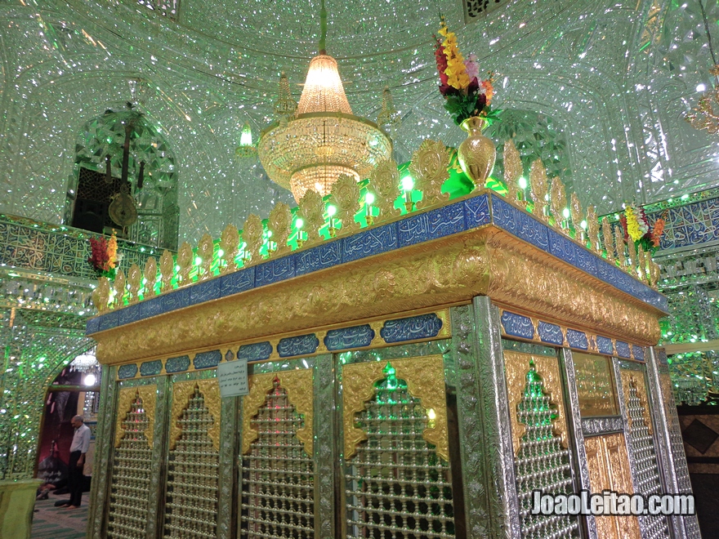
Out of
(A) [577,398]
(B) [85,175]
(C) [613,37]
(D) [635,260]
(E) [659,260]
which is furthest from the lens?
(B) [85,175]

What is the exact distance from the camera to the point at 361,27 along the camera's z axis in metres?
6.74

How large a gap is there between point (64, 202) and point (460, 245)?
185 inches

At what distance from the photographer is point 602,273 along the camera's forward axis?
2387 millimetres

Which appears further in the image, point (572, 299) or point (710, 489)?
point (710, 489)

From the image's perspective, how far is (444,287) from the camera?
5.54 feet

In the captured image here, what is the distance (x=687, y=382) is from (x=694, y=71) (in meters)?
2.63

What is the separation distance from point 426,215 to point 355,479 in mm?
1041

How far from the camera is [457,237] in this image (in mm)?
1654

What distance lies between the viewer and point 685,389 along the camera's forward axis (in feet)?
12.1

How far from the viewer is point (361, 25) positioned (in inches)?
265

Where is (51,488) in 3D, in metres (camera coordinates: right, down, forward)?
(-4.27, 3.04, 6.94)

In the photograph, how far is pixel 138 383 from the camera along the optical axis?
315 cm

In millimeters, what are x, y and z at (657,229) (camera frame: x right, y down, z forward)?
(1995, -266, 3350)

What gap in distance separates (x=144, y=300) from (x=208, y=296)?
72 cm

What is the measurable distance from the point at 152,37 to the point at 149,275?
4080 mm

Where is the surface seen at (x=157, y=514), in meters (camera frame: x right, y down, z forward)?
(-1.08, 1.31, 2.66)

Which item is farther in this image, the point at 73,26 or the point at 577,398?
the point at 73,26

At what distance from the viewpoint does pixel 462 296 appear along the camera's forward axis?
5.53ft

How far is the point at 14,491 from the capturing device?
4152 millimetres

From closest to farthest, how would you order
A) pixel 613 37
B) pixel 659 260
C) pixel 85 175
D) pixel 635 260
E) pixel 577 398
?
pixel 577 398 < pixel 635 260 < pixel 659 260 < pixel 613 37 < pixel 85 175

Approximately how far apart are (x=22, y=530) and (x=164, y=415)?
2.47 metres
